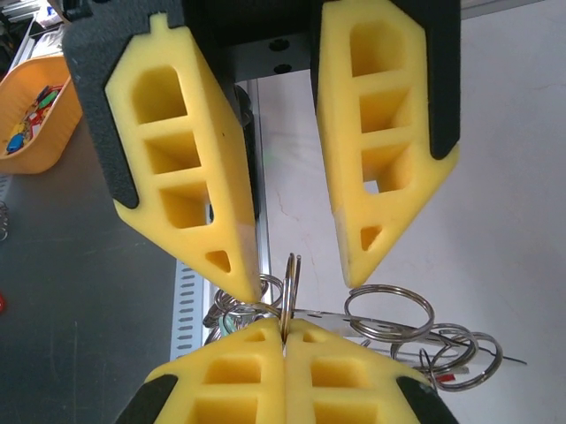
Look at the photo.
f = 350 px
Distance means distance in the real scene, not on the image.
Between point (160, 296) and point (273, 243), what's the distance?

16.3 cm

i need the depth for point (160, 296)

45.1 cm

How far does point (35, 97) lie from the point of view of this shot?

69.5 cm

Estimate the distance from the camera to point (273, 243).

45.3 cm

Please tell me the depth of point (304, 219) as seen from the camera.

46.0 cm

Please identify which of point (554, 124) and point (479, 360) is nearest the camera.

point (479, 360)

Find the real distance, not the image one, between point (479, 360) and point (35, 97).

86.6 cm

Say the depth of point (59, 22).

84.1 cm

